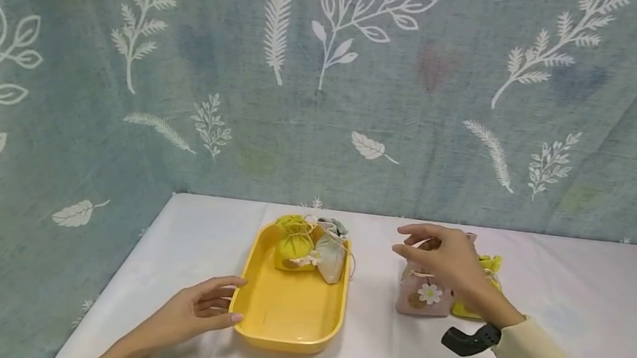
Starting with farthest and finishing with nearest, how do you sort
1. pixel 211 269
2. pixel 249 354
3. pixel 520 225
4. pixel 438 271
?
pixel 520 225 > pixel 211 269 > pixel 249 354 > pixel 438 271

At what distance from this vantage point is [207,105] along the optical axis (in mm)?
707

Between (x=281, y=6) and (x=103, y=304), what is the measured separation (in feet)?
1.94

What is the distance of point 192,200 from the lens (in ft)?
2.67

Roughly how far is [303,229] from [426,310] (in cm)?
24.4

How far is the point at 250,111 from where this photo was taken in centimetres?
69.9

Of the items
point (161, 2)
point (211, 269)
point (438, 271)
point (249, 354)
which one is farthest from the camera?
point (211, 269)

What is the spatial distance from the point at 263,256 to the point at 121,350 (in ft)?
0.86

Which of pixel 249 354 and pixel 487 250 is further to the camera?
pixel 487 250

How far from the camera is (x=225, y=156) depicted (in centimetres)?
76.6

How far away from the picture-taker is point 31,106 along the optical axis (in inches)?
16.73

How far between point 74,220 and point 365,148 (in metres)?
0.49

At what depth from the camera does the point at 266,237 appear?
646mm

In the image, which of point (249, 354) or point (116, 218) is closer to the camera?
point (249, 354)

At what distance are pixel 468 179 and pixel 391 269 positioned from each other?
0.24 meters

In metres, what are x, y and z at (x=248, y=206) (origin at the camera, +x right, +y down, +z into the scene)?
(-0.151, 0.067, 0.814)

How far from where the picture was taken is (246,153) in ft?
2.47

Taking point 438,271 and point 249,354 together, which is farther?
point 249,354

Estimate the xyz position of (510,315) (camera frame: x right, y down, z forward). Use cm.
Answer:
(21.6, 17.0, 41.4)

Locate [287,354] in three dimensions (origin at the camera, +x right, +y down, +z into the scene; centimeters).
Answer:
(-4.6, 28.7, 53.9)

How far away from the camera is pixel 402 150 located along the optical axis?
0.71m

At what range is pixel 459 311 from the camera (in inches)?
23.20

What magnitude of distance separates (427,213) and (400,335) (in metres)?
0.29
